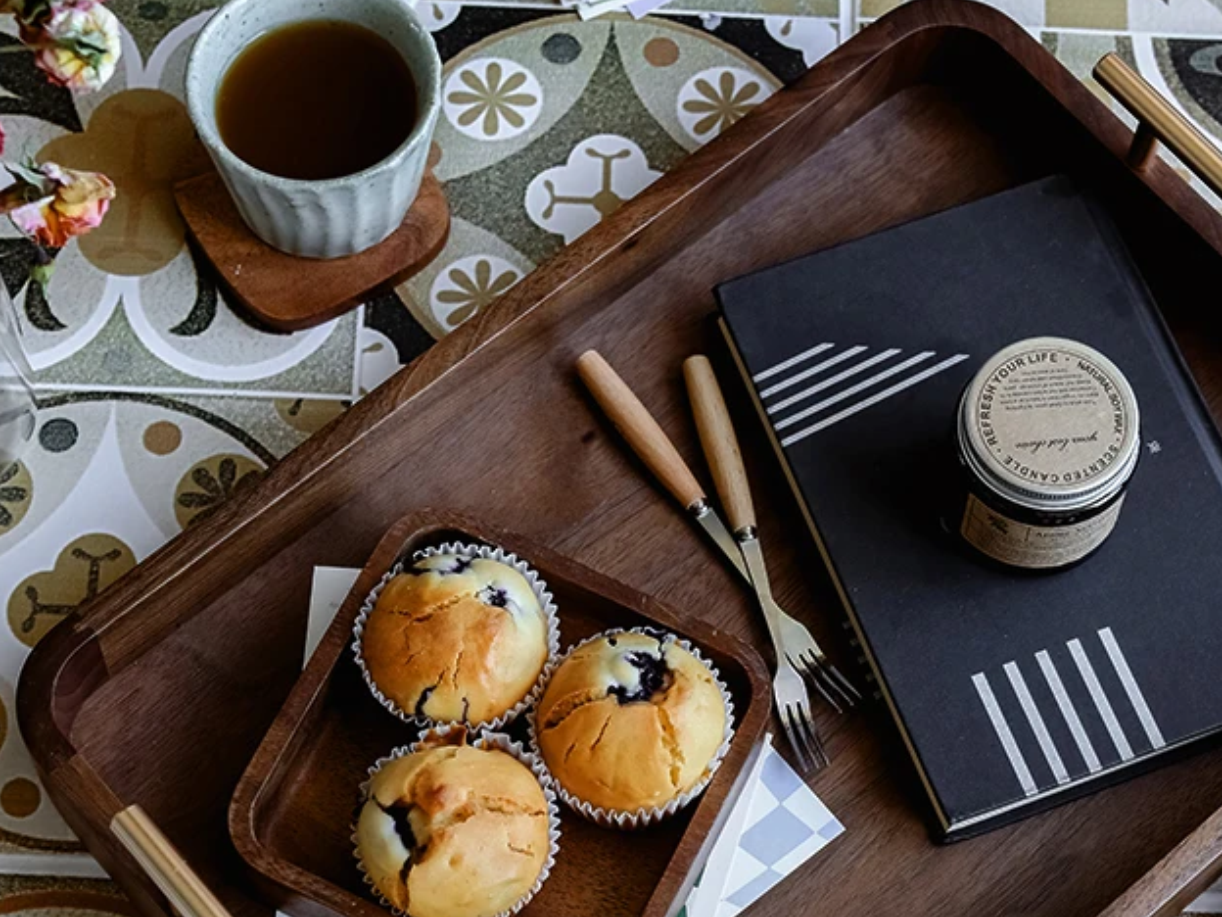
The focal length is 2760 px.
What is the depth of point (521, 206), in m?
1.066
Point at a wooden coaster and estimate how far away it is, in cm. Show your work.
Location: (306, 277)
Endpoints: (200, 247), (427, 261)
Apparent span = sqrt((427 - 200)**2 + (261 - 247)**2) = 227 px
True span ~ 8.5 cm
Distance = focal length * true span / apparent span = 2760 * 8.5 / 227 = 103.3 cm
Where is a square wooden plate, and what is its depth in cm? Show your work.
Location: (590, 867)
Endpoints: (261, 741), (692, 878)
Apparent span = sqrt((692 - 261)**2 + (878 - 741)**2) = 452 px
True span ~ 14.9 cm
Distance = focal length * true span / apparent span = 2760 * 14.9 / 452 = 91.0 cm
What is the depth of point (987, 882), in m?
0.944
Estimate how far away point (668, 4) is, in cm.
110.1
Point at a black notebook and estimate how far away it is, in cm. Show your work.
Location: (899, 494)
Endpoints: (852, 241), (1164, 753)
Apparent span = sqrt((1164 - 852)**2 + (753 - 241)**2) = 600 px
True span ~ 21.0 cm
Distance = focal length * true span / apparent span = 2760 * 21.0 / 600 = 96.6 cm
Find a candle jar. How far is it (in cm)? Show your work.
Location: (1044, 453)
Endpoints: (1023, 567), (1066, 339)
Apparent span = sqrt((1066 - 1023)**2 + (567 - 339)**2) = 232 px
True span ~ 7.7 cm
Distance = focal length * true span / apparent span = 2760 * 7.7 / 232 = 91.6 cm
